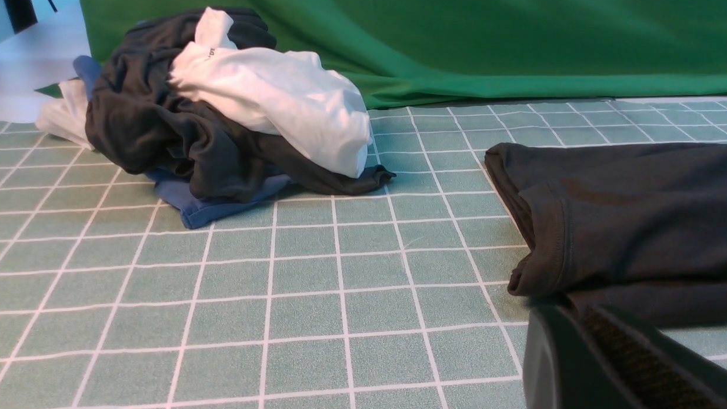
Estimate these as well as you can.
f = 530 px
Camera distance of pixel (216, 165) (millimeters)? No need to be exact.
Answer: Along the camera's viewing axis, pixel (216, 165) is 402 millimetres out.
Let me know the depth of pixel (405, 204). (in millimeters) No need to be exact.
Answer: Relative to the camera, pixel (405, 204) sits at a depth of 445 millimetres.
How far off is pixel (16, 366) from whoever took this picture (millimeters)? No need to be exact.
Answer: In camera coordinates, pixel (16, 366) has a depth of 299 millimetres.
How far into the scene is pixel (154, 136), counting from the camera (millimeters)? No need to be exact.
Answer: The camera depth at pixel (154, 136) is 404 millimetres.
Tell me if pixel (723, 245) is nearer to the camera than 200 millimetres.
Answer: no
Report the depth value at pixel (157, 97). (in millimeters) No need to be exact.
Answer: Pixel (157, 97) sits 403 millimetres from the camera.
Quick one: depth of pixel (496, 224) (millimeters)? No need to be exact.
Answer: The depth of pixel (496, 224) is 421 millimetres.
